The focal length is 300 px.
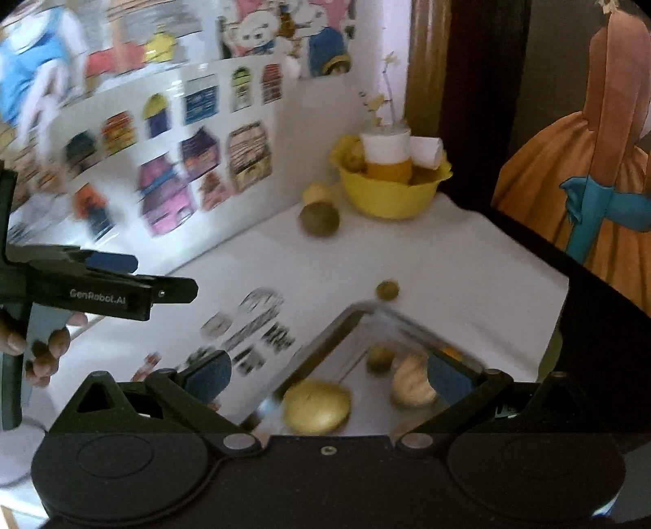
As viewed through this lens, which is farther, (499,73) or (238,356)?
(499,73)

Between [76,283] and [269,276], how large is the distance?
31.8cm

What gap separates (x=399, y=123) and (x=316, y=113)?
141mm

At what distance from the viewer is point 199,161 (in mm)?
362

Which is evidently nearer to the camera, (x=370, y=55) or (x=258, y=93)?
(x=258, y=93)

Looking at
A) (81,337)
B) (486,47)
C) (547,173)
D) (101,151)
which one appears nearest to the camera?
(101,151)

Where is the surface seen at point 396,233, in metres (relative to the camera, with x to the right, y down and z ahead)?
(0.114, -0.078, 0.495)

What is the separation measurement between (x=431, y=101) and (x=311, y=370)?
0.50 metres

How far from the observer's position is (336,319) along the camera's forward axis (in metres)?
0.37

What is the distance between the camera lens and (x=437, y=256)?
457 mm

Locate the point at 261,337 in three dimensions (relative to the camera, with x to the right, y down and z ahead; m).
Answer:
(-0.083, 0.069, 0.362)

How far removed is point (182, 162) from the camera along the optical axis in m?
0.34

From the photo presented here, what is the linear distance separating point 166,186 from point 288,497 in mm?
404

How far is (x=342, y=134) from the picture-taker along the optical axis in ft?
1.75

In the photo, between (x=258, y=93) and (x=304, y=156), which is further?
(x=304, y=156)

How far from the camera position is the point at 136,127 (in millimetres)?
270

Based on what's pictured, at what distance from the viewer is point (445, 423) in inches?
2.46

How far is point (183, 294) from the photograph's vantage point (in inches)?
7.91

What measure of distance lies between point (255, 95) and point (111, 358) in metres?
0.42

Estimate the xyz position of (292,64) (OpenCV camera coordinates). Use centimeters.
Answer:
(-5.4, -32.1, 36.6)

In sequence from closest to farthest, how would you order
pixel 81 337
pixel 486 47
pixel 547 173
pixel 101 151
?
pixel 101 151
pixel 81 337
pixel 486 47
pixel 547 173

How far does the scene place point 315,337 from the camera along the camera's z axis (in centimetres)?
36.4

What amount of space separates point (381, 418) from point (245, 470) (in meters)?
0.28
